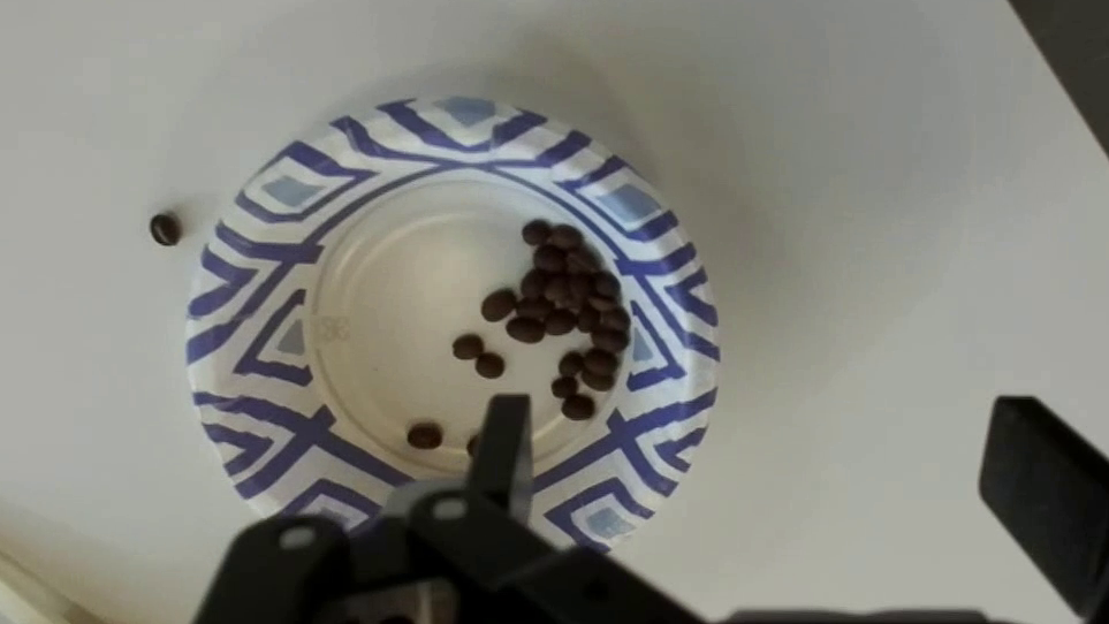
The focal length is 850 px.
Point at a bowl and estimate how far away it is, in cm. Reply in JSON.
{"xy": [384, 284], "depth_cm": 27.1}
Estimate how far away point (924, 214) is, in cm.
28.0
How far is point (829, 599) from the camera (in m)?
0.331
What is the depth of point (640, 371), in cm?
27.4
